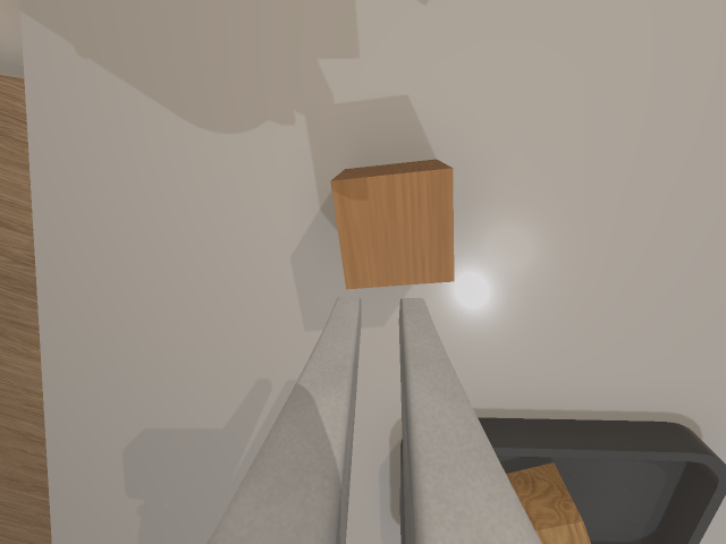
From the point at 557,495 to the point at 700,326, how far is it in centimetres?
14.3

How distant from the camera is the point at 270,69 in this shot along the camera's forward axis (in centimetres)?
16.9

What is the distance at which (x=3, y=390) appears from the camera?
1257mm

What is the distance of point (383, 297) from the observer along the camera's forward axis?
0.697ft

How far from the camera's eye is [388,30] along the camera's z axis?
0.159 meters

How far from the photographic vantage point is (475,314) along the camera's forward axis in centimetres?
21.2

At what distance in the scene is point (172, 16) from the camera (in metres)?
0.164

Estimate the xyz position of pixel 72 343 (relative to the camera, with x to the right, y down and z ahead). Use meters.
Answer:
(-0.208, 0.052, 0.245)

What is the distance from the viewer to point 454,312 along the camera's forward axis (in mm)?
213

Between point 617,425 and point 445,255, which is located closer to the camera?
point 445,255

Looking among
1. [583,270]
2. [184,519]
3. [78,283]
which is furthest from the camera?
[184,519]

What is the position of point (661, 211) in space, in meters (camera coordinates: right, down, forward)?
(0.162, -0.033, 0.180)

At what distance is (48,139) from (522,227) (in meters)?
0.270

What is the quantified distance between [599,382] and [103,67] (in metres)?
0.345

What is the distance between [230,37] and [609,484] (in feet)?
1.260

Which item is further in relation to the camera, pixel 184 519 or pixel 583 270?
pixel 184 519

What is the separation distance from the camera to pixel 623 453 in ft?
0.702

